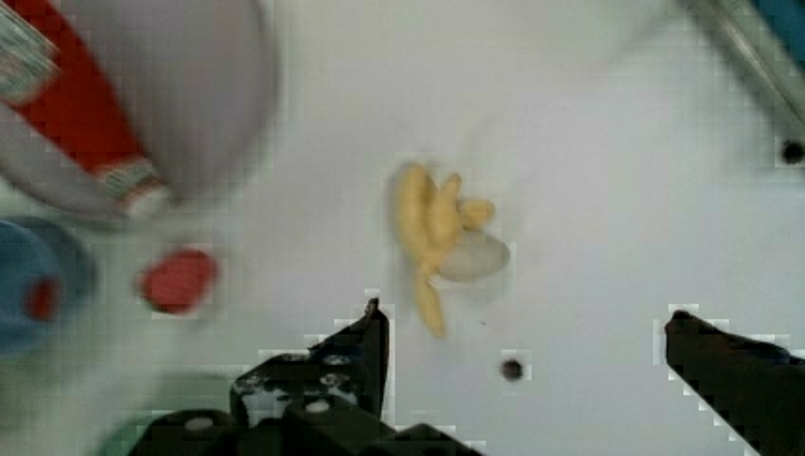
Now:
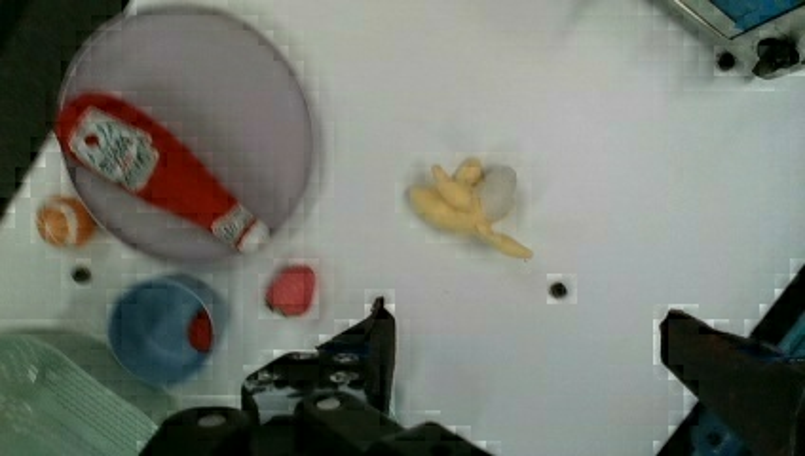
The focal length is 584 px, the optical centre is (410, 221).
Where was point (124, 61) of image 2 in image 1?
out of view
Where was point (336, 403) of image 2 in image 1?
on the gripper
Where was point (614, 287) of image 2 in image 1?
hidden
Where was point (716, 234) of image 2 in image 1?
out of view
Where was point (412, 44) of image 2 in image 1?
out of view
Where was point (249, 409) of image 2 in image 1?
on the gripper
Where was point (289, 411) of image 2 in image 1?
on the gripper
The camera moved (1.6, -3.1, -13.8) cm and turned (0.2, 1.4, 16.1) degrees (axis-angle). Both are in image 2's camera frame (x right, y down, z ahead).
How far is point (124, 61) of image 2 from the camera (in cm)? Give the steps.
Same point in image 1: out of view, so can't triangulate
Estimated depth ≈ 55.6 cm
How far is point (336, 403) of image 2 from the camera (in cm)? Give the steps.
Same point in image 1: it moves with the camera, so can't triangulate
Estimated depth ≈ 10.1 cm
